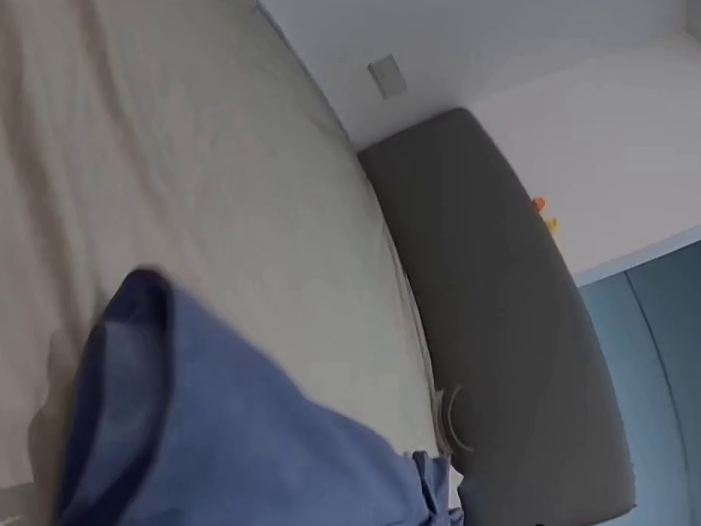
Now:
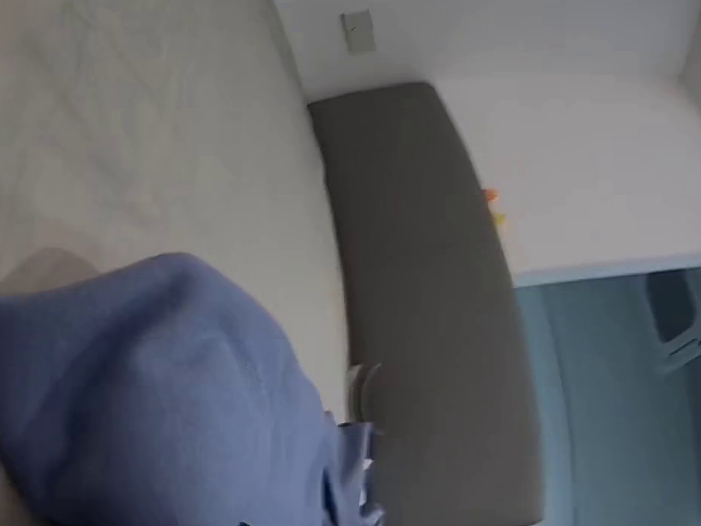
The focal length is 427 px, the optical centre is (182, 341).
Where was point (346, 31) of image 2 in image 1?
[376, 79]
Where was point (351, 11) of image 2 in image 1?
[376, 60]
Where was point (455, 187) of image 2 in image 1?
[505, 204]
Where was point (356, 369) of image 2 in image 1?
[440, 394]
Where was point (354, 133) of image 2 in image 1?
[404, 173]
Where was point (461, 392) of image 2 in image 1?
[542, 398]
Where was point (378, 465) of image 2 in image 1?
[472, 479]
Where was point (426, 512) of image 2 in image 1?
[524, 518]
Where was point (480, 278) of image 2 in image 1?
[542, 287]
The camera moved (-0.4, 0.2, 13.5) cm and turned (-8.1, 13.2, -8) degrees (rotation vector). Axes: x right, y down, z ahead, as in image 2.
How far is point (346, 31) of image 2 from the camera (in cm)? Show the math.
Match in image 1: (376, 79)
Lens distortion: too large to triangulate
Depth ≈ 111.7 cm
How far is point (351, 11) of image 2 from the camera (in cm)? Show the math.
Match in image 1: (376, 60)
Lens distortion: too large to triangulate
Depth ≈ 103.9 cm
